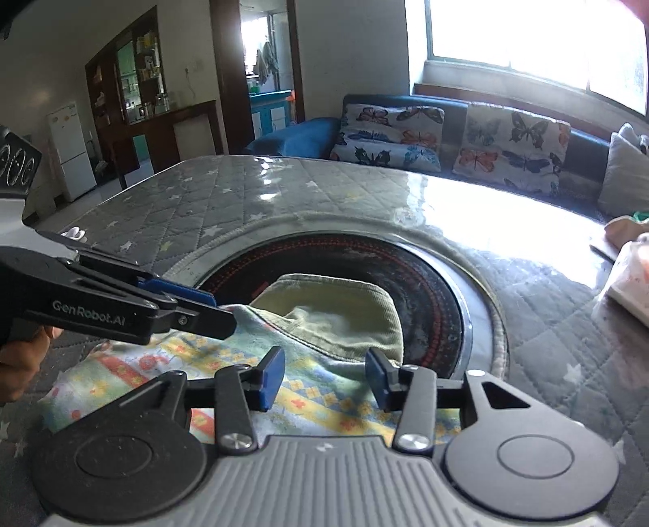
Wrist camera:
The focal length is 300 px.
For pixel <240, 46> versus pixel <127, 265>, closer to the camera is pixel <127, 265>.
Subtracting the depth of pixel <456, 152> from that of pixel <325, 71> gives 26.0 cm.
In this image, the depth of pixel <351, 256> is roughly 29.0 cm.
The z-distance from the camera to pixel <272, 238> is 32.7 cm.
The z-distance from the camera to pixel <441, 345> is 19.8 cm.
